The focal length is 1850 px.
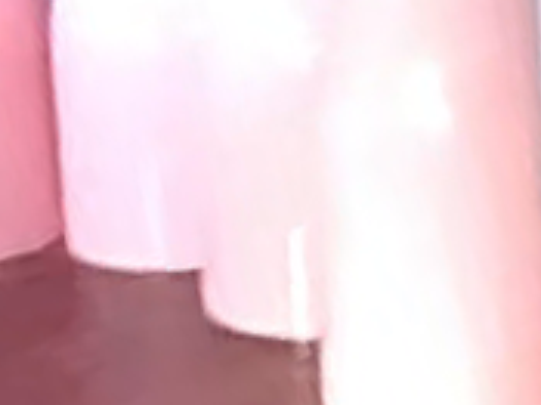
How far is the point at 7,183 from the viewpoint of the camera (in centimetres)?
95.0

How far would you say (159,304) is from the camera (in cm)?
89.3

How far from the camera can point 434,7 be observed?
2.084 ft

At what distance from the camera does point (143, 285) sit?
2.994 ft

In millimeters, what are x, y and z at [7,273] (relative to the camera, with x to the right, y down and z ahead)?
(-131, 36, 937)

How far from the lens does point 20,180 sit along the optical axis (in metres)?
0.954

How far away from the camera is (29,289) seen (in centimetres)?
92.5

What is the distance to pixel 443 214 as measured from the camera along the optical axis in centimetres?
65.2

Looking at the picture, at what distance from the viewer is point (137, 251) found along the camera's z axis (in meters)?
0.922

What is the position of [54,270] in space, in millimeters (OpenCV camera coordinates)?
(-108, 34, 935)

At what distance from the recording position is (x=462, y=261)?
0.651 m
